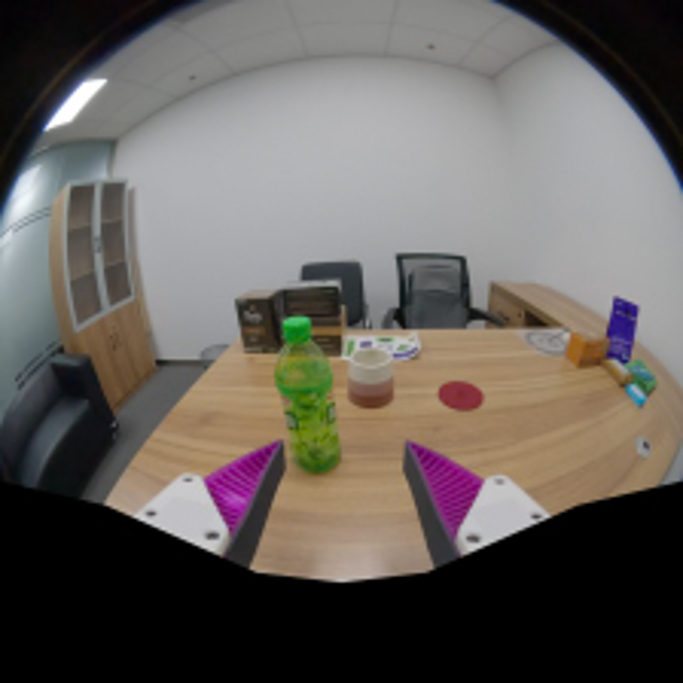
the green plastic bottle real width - 0.053 m
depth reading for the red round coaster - 0.454 m
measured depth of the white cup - 0.420 m
